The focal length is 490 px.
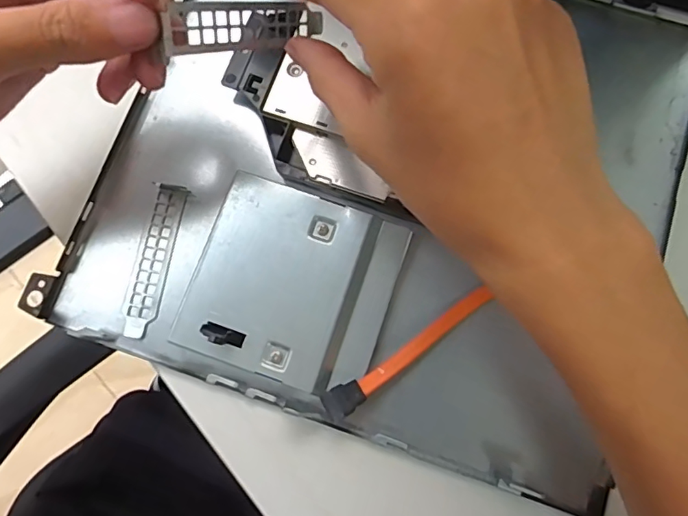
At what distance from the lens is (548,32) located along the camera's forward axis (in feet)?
0.486

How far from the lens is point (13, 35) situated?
0.167 m

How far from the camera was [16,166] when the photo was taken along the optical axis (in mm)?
291

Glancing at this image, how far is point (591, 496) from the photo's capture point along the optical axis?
236 mm

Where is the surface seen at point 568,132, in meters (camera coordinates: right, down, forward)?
(0.073, -0.041, 0.154)

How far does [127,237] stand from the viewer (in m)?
0.277

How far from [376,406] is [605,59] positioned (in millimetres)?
232

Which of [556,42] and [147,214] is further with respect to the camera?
[147,214]

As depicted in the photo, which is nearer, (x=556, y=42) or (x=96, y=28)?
(x=556, y=42)

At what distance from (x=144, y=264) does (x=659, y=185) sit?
0.280m

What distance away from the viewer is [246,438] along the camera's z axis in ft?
0.845

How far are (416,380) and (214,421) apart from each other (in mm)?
103

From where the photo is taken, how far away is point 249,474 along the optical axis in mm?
255

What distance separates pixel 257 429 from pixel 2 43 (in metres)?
0.194

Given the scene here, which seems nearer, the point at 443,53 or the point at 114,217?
the point at 443,53

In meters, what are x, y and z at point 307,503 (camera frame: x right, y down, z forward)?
(-0.017, 0.119, 0.253)

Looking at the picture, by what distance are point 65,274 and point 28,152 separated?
0.078 m

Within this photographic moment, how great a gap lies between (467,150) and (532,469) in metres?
0.173

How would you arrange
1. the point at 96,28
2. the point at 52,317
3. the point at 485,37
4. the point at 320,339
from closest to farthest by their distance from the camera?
1. the point at 485,37
2. the point at 96,28
3. the point at 320,339
4. the point at 52,317

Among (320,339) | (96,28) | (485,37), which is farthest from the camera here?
(320,339)

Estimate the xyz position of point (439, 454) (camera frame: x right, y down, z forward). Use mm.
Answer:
(47, 96, 248)

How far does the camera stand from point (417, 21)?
0.133 meters

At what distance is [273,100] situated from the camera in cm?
26.4
